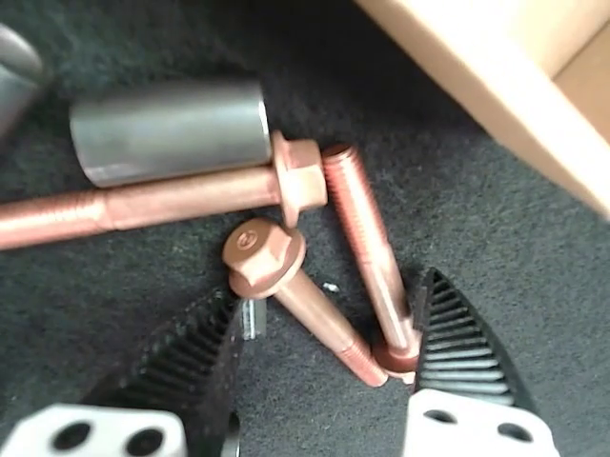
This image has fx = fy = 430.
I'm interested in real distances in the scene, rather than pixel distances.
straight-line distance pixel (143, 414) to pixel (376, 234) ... 71 mm.
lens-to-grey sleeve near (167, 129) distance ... 89 mm.
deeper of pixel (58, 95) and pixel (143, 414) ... Pixel (58, 95).
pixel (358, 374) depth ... 144 mm.
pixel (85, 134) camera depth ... 87 mm.
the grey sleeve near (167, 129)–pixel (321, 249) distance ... 60 mm.
